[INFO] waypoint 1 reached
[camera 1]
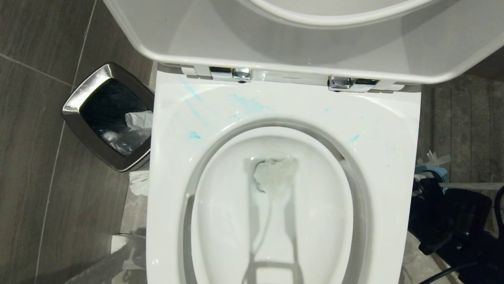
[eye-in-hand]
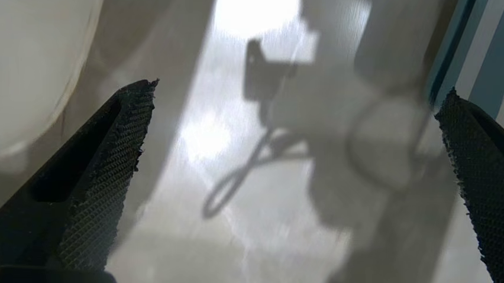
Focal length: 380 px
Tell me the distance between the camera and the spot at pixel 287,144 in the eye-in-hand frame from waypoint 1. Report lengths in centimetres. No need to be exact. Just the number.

32

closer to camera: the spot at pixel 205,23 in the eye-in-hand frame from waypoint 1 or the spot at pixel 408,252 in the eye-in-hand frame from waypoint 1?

spot at pixel 205,23 in the eye-in-hand frame from waypoint 1

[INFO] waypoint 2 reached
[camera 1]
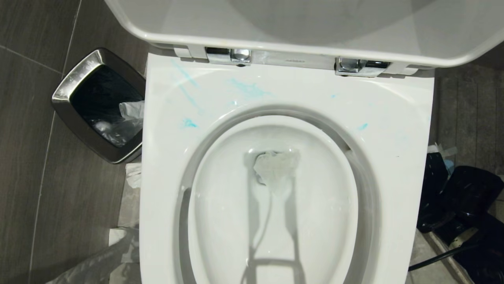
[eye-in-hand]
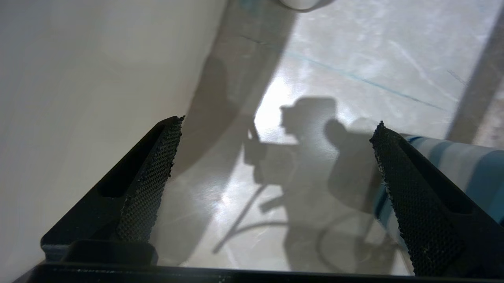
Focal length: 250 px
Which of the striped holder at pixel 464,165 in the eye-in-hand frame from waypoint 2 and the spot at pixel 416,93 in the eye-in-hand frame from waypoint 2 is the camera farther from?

spot at pixel 416,93 in the eye-in-hand frame from waypoint 2

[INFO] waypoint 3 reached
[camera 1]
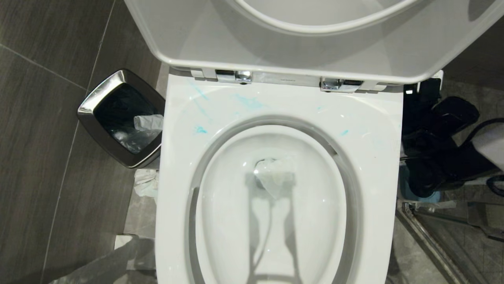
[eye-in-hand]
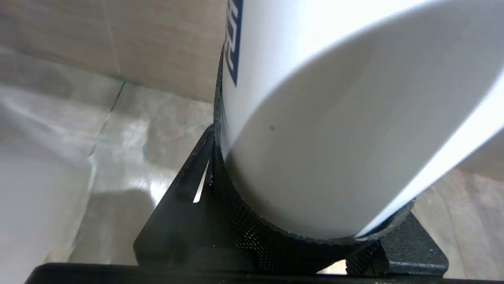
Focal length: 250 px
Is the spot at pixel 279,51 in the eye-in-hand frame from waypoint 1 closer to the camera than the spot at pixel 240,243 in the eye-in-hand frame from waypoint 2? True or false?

True.

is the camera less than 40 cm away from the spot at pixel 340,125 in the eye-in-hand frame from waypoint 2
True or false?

True.

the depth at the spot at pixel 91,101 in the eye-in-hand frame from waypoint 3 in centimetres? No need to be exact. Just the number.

39

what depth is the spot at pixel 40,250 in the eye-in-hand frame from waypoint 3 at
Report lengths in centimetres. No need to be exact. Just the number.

29

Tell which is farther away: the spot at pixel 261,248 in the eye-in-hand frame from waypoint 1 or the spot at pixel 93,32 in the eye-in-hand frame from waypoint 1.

spot at pixel 261,248 in the eye-in-hand frame from waypoint 1

